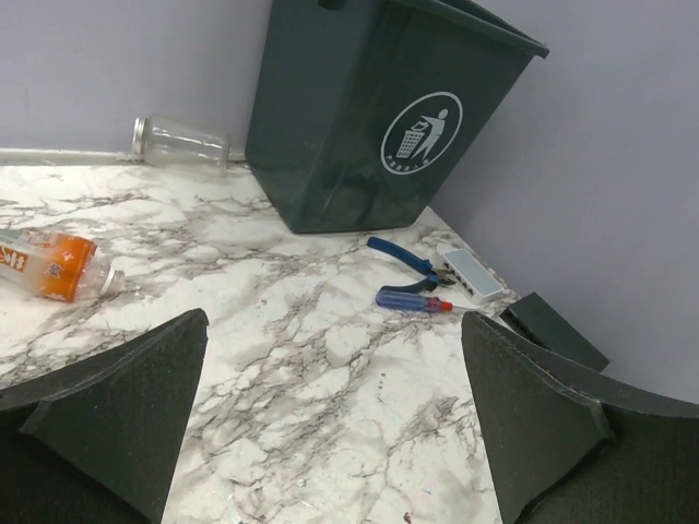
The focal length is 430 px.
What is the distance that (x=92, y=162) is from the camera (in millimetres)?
579

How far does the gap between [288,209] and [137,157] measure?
0.233 metres

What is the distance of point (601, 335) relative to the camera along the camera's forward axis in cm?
69.8

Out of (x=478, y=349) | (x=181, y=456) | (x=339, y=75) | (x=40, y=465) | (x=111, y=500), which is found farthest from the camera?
(x=339, y=75)

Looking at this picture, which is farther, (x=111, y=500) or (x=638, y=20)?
(x=638, y=20)

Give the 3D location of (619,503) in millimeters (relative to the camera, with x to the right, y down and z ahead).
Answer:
(41, 37, 66)

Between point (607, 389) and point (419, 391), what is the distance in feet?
1.473

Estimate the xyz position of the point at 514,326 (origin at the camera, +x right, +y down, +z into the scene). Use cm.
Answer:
(25.5, 9.4, 67.2)

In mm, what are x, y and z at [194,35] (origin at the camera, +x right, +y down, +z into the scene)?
(-212, -311, 568)

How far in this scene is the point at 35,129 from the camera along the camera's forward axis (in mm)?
541

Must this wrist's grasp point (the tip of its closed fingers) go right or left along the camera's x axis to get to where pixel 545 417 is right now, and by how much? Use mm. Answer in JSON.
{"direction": "right", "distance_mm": 45}

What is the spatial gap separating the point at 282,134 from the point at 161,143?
0.566 feet

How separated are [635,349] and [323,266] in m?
0.505

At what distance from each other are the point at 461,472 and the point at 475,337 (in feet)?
1.254

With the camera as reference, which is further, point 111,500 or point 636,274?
point 636,274

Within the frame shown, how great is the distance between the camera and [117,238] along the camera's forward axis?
1.633ft

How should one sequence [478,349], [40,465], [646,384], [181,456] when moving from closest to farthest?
[40,465] < [478,349] < [181,456] < [646,384]

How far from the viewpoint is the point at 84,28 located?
49.6 cm

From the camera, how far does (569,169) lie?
0.695 meters

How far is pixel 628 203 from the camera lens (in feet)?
2.095

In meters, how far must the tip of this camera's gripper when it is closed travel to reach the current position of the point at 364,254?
0.518

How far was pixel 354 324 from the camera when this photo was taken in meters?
0.548

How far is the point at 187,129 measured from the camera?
0.615 m

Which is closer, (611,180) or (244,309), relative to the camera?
(244,309)

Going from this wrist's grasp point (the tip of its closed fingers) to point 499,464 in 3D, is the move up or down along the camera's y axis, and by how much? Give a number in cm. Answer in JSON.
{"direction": "down", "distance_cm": 3.3}

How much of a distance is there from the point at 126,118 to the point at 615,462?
0.683 meters

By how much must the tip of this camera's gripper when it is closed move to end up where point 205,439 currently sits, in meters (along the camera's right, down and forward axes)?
(-0.123, 0.133, 0.225)
